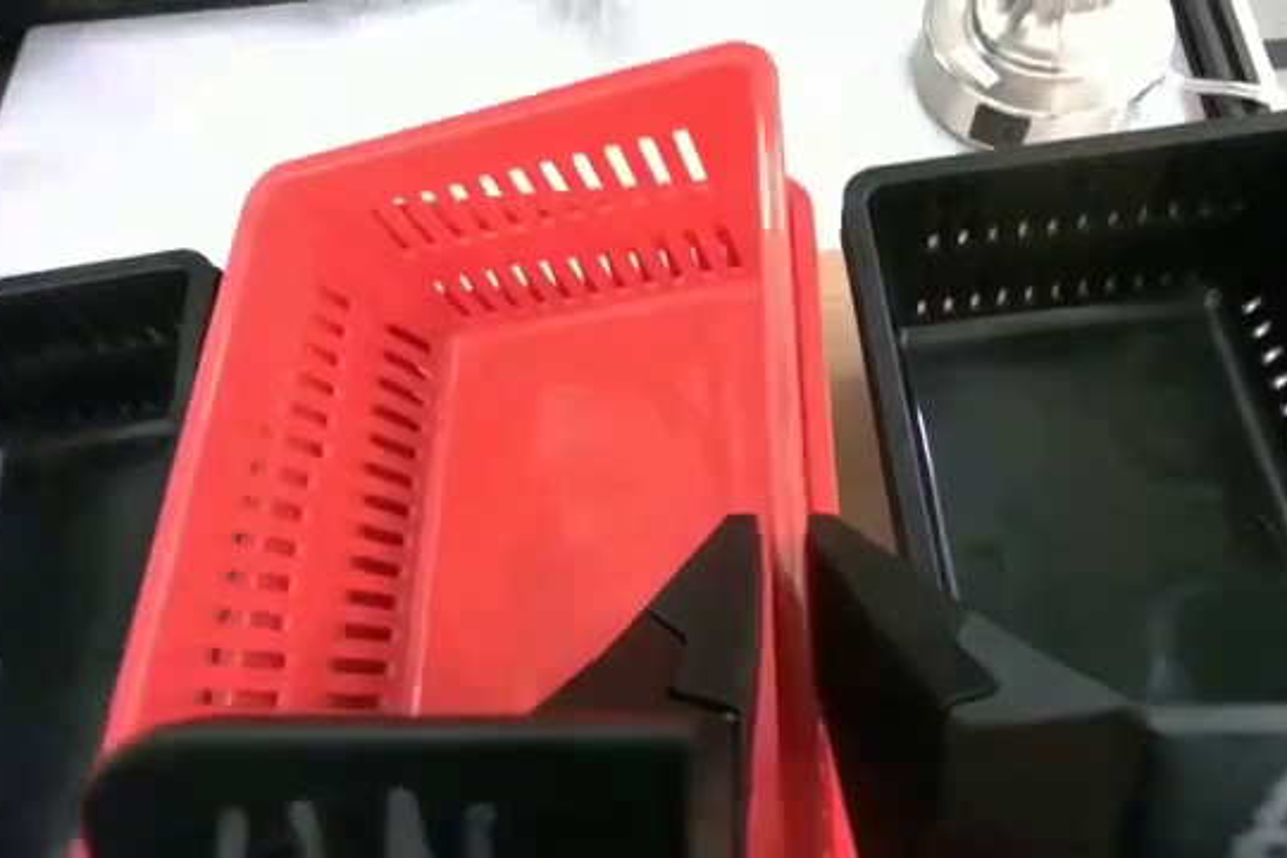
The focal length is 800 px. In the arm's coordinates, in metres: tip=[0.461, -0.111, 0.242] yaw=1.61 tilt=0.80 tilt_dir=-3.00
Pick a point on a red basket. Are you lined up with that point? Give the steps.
Red basket: pixel (513, 384)
Where the gripper would land, going straight down: (821, 722)
Gap right in the image ≈ -0.079 m
Gap up in the image ≈ 0.073 m
Image right, in the arm's axes = (cos(yaw), sin(yaw)) = (cos(1.61), sin(1.61)) = (-0.039, 0.999)
Image up, in the arm's axes = (-sin(yaw), cos(yaw)) = (-0.999, -0.039)
Move = gap right × image right + gap up × image up = -0.079 × (-0.039, 0.999) + 0.073 × (-0.999, -0.039) = (-0.070, -0.082) m
Target = tip + move = (0.461, -0.111) + (-0.070, -0.082) = (0.391, -0.193) m
Distance to move = √((-0.070)² + (-0.082)²) = 0.108 m
Lined up (within 0.02 m)? 0.108 ≥ 0.02, so no
